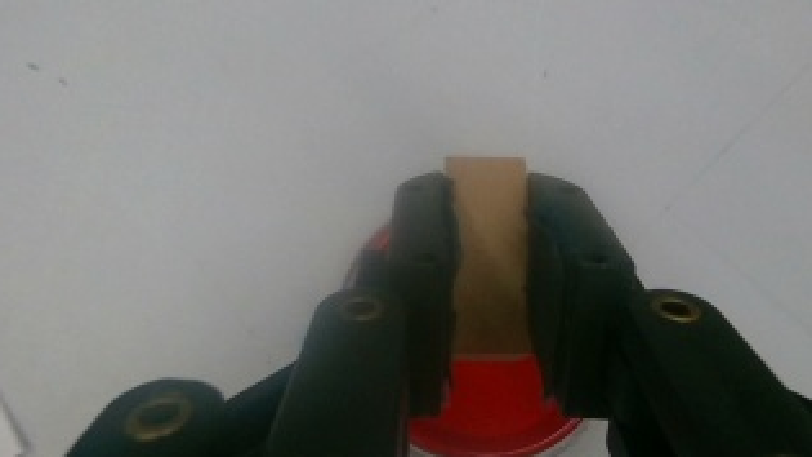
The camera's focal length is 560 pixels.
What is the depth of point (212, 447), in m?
0.06
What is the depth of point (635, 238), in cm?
19.3
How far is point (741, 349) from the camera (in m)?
0.07
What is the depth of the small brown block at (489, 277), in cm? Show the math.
Physical span: about 3.7 cm
Endpoints: (485, 159), (493, 355)
Span in the image = sqrt((493 - 485)^2 + (355 - 159)^2) = 196 px
Depth = focal length * physical span / span in the image = 560 * 3.7 / 196 = 10.6 cm
